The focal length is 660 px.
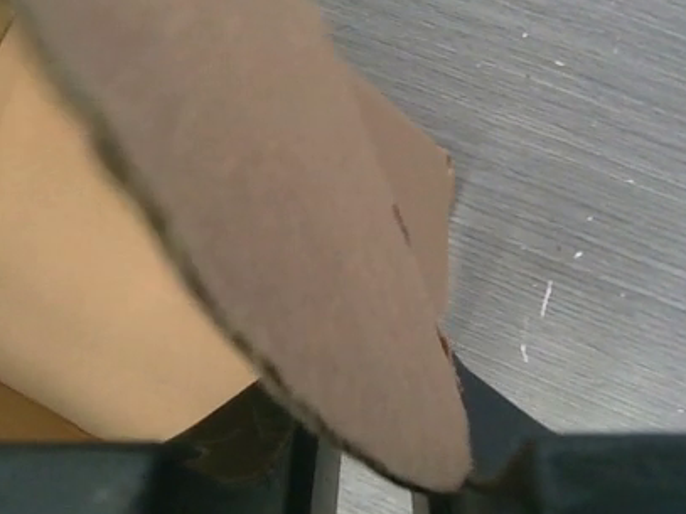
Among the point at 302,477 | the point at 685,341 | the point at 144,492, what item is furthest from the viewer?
the point at 685,341

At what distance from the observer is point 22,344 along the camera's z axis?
1.125 feet

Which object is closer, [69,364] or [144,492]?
[144,492]

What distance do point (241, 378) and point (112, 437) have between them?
0.237ft

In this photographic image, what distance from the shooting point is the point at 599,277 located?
295mm

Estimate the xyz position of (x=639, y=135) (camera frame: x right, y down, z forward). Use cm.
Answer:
(13.7, -5.6, 29.6)

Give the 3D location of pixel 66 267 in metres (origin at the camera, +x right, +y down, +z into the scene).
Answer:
(-0.139, 0.005, 0.340)

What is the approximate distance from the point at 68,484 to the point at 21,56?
0.366m

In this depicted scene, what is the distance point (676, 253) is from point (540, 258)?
6.0 cm

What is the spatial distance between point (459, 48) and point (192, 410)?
0.216 metres

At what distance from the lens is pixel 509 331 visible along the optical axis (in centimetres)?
30.0

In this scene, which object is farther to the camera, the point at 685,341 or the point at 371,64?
the point at 371,64

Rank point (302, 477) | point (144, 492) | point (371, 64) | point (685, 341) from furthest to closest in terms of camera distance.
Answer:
point (371, 64) → point (685, 341) → point (302, 477) → point (144, 492)

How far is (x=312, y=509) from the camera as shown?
0.086m

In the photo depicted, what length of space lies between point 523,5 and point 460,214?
0.346 feet

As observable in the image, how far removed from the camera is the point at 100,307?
335 mm

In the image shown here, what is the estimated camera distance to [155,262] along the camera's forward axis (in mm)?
331

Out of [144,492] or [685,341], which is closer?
[144,492]

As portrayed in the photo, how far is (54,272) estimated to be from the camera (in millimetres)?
341

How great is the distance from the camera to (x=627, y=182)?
0.968ft

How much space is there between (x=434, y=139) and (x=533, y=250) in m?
0.070

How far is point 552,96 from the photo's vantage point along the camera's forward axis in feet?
1.000

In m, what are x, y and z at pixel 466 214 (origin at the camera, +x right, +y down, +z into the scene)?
(0.058, -0.020, 0.308)
